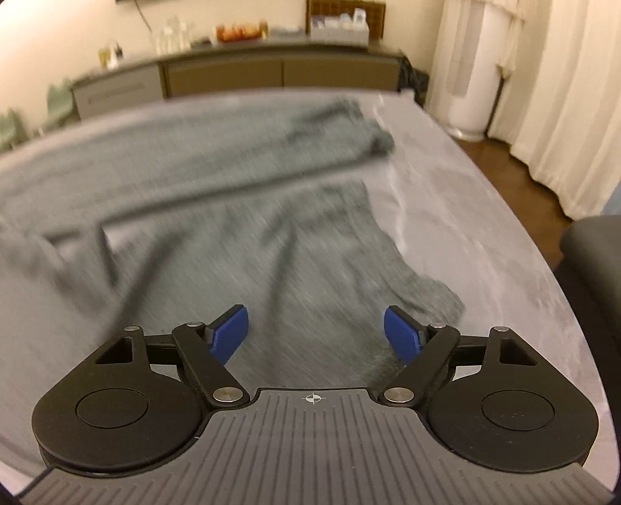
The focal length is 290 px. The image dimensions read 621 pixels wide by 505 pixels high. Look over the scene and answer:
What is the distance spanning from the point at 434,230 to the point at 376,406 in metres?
0.192

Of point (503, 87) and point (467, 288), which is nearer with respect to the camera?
point (467, 288)

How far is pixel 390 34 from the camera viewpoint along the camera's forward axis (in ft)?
4.219

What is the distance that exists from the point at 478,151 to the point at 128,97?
183.9cm

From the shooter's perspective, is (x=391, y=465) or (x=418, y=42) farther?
(x=418, y=42)

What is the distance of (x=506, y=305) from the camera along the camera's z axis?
0.176m

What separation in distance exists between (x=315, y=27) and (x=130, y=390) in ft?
4.598

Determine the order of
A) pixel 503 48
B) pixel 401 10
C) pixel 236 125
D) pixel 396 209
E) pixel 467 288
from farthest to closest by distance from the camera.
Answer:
pixel 401 10 → pixel 503 48 → pixel 236 125 → pixel 396 209 → pixel 467 288

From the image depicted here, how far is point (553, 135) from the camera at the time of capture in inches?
37.04

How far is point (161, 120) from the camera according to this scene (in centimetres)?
33.3

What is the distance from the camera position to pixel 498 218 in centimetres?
23.9

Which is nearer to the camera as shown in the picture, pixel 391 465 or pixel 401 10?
pixel 391 465

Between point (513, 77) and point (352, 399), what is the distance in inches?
66.07

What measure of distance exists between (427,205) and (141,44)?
1874 mm

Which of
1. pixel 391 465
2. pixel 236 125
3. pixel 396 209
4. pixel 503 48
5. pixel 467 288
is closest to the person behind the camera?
pixel 391 465

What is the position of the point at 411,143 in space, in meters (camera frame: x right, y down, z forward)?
(0.114, -0.128, 0.316)

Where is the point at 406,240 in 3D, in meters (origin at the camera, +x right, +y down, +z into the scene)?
(0.069, -0.009, 0.213)

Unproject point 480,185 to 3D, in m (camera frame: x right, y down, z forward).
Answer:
(0.178, -0.071, 0.273)

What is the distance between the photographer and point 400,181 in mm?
260

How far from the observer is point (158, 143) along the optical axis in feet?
0.929

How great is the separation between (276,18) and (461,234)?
1635mm

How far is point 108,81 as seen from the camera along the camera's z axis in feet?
3.378

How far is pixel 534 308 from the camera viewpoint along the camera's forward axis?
17.3 centimetres
